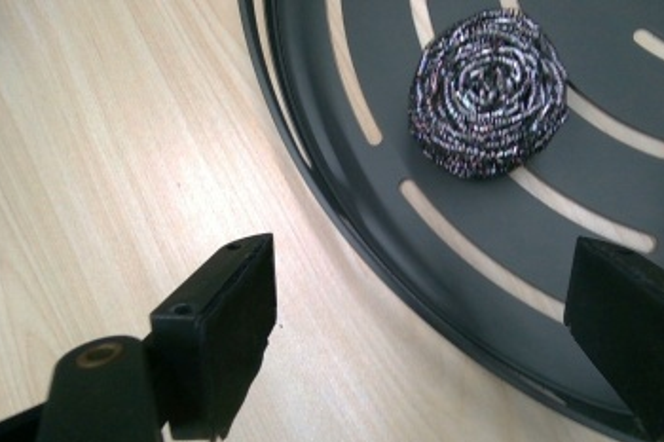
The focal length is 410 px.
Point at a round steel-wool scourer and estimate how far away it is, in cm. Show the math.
Position in the image: (488, 110)
Edge pixels: (418, 139), (554, 52)
Size in pixels = √((554 - 418)² + (139 - 52)²) = 161 px
True size ≈ 5.7 cm
Distance from the camera = focal length × true size / size in pixels = 410 × 5.7 / 161 = 14.5 cm
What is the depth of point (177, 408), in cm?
6.7
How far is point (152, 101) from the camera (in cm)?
20.7
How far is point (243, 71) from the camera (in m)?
0.202
